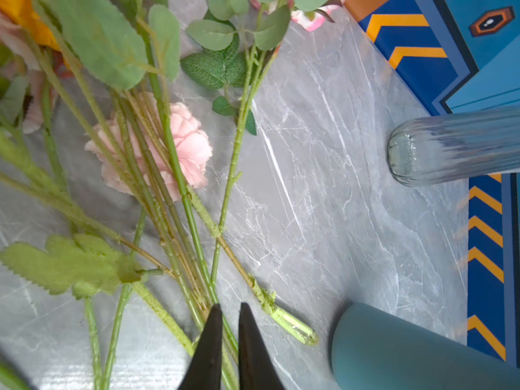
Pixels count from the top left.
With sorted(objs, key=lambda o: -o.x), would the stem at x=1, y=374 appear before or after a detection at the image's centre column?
after

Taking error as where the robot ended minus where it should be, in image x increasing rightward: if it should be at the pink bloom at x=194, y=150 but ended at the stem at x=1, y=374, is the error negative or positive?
negative

